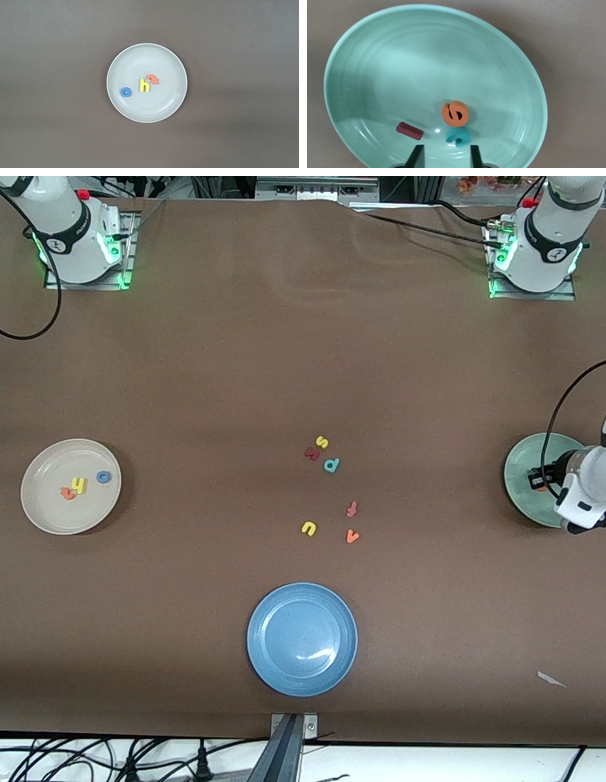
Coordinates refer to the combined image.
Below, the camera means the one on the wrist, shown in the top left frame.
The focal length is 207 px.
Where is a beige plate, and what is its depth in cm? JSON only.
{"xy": [155, 108], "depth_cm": 54.6}
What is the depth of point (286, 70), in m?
0.511
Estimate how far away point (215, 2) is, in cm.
47.1
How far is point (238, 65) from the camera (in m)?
0.512
